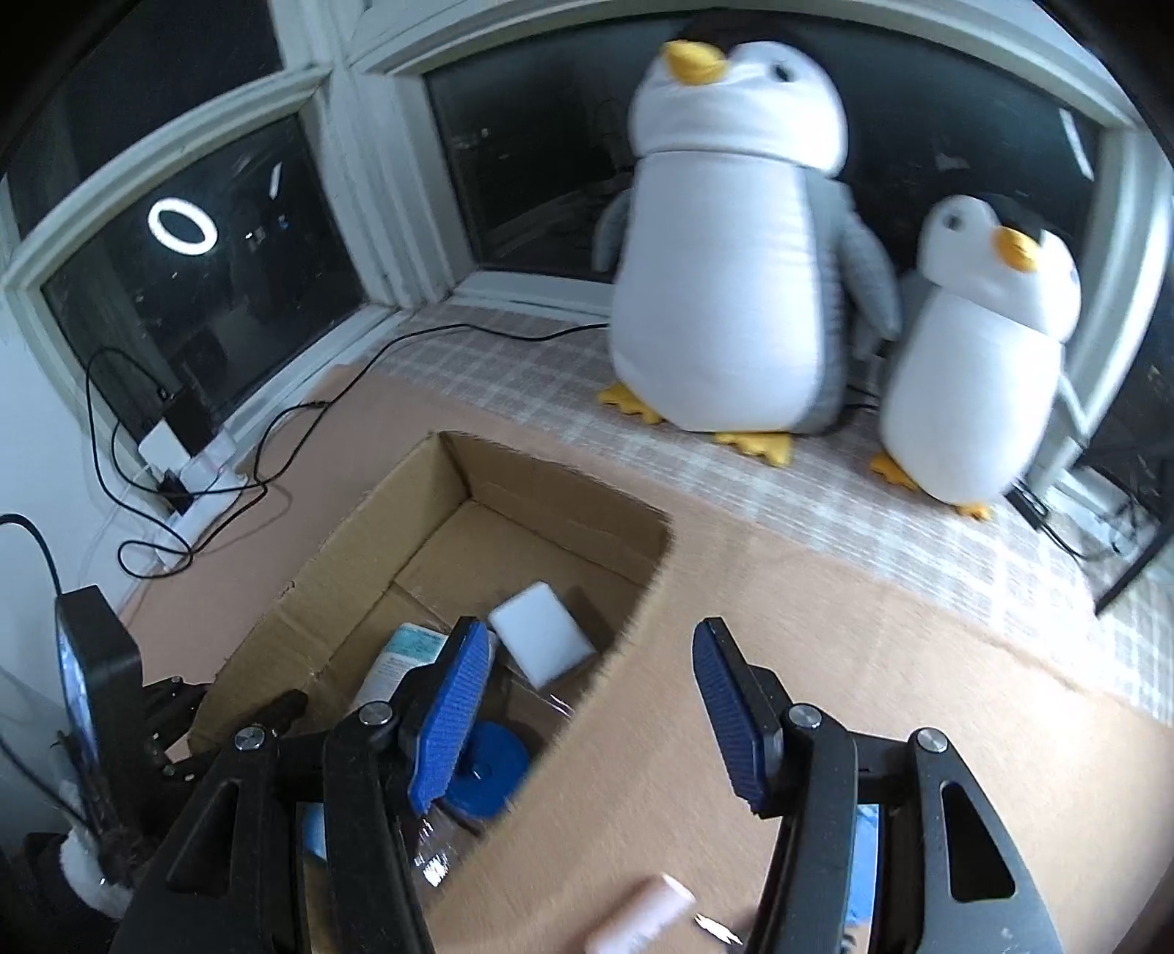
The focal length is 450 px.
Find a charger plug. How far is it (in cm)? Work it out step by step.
Location: (543, 630)
Edges: (510, 654), (570, 613)
Apparent size = √((570 - 510)² + (654 - 613)²) = 73 px
True size ≈ 3.6 cm
Depth = focal length · true size / apparent size = 450 · 3.6 / 73 = 22.2 cm
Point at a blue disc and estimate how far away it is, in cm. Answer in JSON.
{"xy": [487, 764], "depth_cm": 18.4}
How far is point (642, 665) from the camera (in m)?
0.225
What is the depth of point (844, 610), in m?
0.223
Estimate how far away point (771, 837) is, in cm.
15.9
